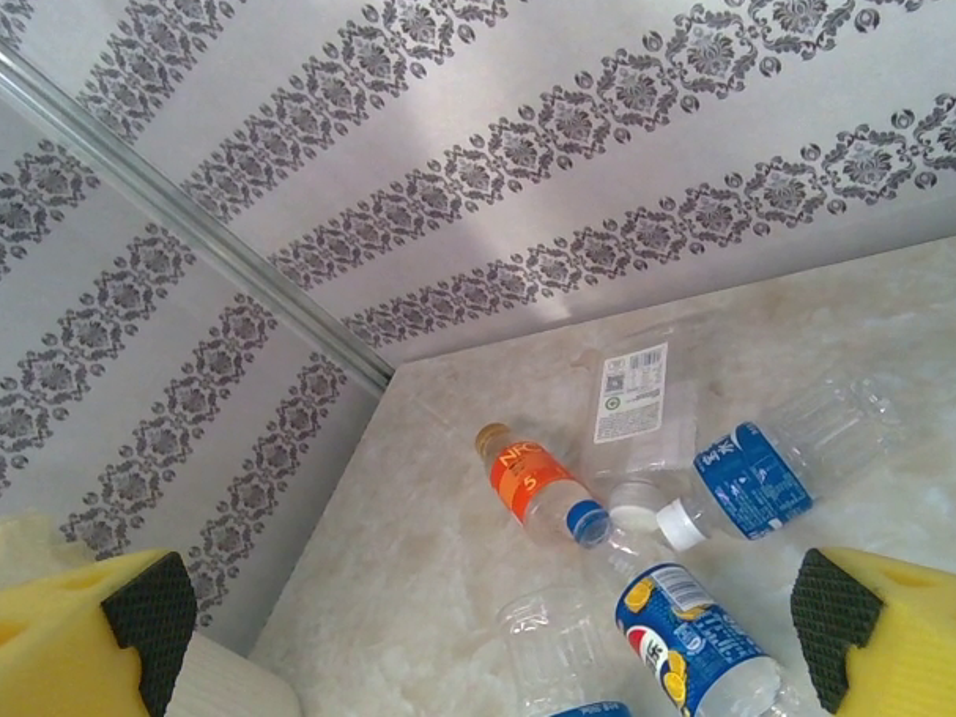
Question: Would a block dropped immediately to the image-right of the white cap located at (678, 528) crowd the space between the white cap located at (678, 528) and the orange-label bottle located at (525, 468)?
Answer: No

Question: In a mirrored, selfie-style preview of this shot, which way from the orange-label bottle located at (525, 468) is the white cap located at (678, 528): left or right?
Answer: Left

